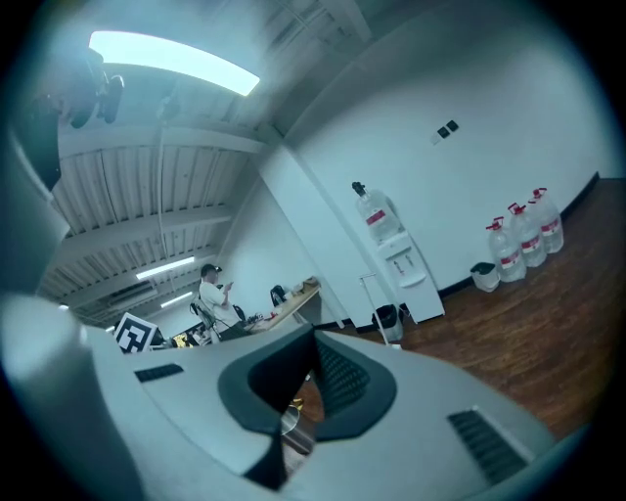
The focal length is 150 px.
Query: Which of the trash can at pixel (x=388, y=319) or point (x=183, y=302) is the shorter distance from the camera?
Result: trash can at pixel (x=388, y=319)
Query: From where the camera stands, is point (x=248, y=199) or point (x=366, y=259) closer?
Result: point (x=366, y=259)
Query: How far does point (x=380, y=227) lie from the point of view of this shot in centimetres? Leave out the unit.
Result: 124
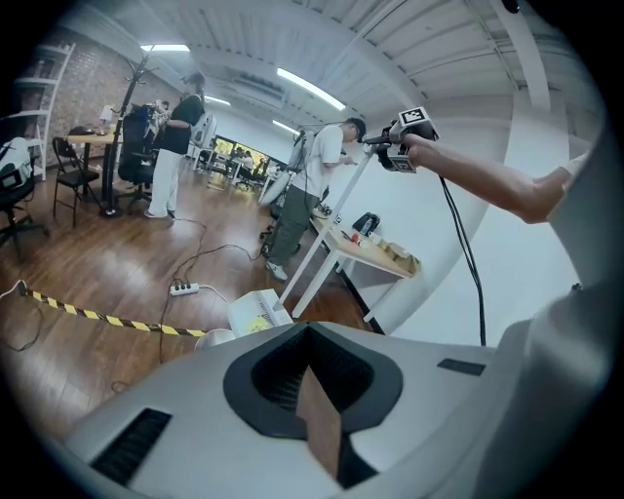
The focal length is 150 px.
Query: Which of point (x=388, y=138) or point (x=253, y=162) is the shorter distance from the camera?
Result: point (x=388, y=138)
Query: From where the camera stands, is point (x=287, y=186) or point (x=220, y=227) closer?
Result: point (x=287, y=186)
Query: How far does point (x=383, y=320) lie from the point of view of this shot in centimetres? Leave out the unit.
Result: 141
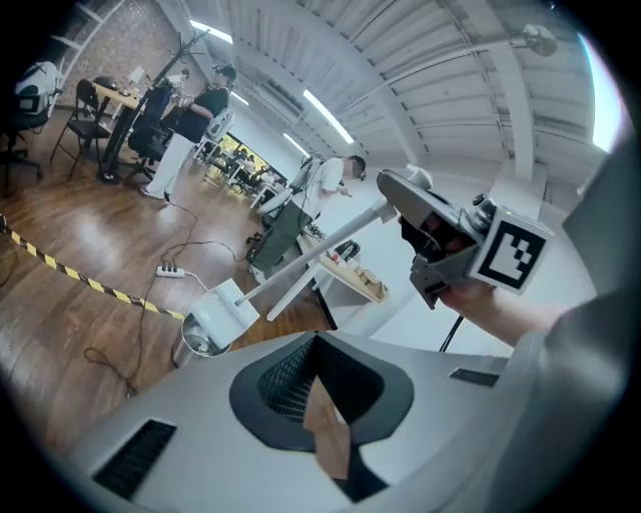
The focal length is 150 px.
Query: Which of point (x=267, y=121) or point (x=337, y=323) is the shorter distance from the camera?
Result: point (x=337, y=323)
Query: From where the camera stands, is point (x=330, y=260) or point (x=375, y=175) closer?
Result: point (x=330, y=260)
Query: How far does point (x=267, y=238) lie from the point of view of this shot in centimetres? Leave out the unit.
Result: 158
